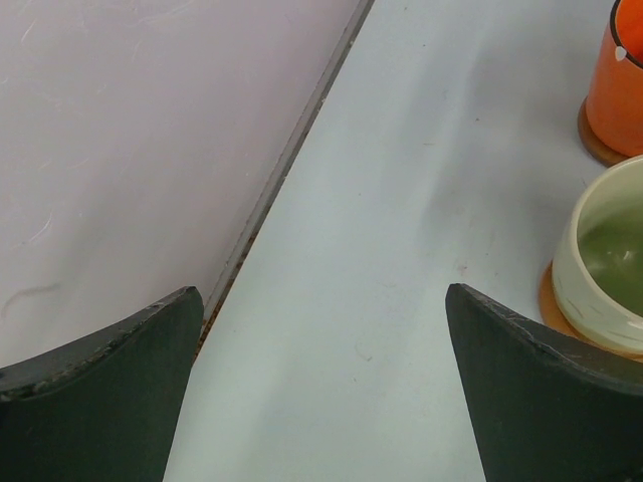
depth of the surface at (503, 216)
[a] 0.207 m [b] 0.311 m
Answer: b
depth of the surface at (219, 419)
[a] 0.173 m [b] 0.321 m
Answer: b
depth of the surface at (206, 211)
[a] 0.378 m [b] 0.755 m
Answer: a
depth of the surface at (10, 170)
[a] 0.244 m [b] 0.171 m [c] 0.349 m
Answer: a
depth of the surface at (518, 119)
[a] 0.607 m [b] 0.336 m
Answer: b
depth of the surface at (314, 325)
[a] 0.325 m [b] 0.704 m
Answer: a
